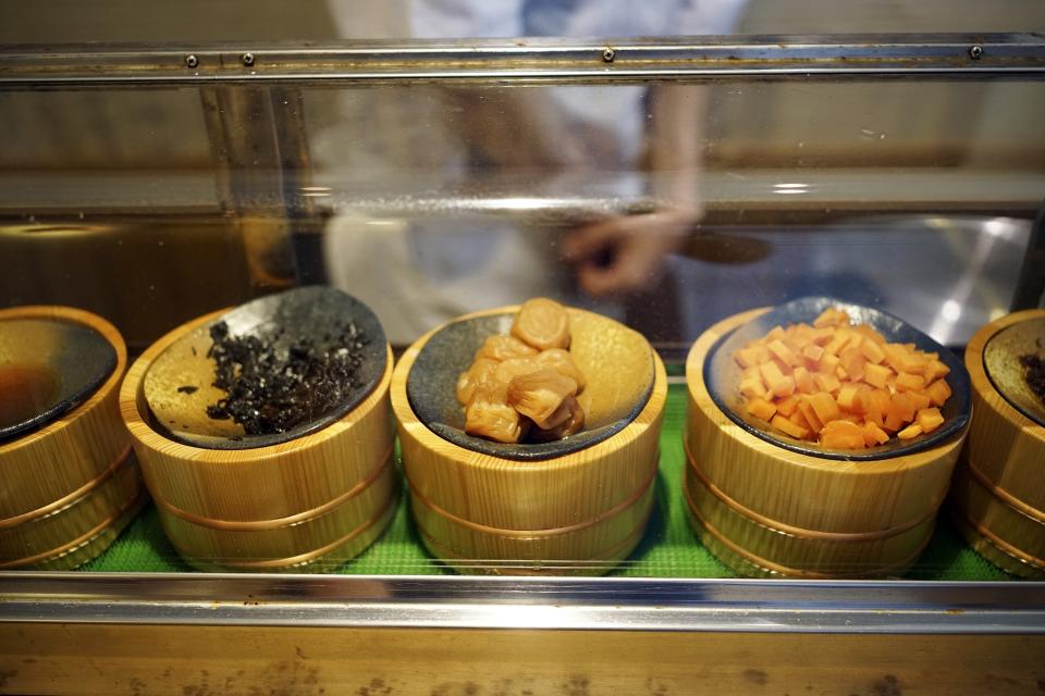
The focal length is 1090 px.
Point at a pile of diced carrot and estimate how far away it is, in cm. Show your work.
Location: (843, 384)
Edges: (736, 360), (947, 397)
Apparent size = √((947 - 736)² + (397 - 360)²) = 214 px
Real size ≈ 14.7 cm
Depth = focal length · real size / apparent size = 1090 · 14.7 / 214 = 74.9 cm
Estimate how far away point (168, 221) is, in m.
0.835
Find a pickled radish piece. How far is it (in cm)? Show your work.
Location: (542, 397)
Edges: (508, 389), (575, 395)
Apparent size = √((575 - 508)² + (395 - 389)²) = 67 px
Real size ≈ 4.5 cm
Depth = focal length · real size / apparent size = 1090 · 4.5 / 67 = 73.2 cm
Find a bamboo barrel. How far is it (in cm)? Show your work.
Location: (803, 495)
Edges: (686, 451), (927, 541)
Apparent size = √((927 - 686)² + (541 - 451)²) = 257 px
Real size ≈ 17.1 cm
Depth = focal length · real size / apparent size = 1090 · 17.1 / 257 = 72.5 cm
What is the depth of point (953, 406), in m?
0.734
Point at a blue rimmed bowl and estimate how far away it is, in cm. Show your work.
Location: (860, 314)
Edges: (705, 362), (971, 397)
Apparent size = √((971 - 705)² + (397 - 362)²) = 268 px
Real size ≈ 19.1 cm
Depth = focal length · real size / apparent size = 1090 · 19.1 / 268 = 77.7 cm
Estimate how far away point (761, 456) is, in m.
0.709
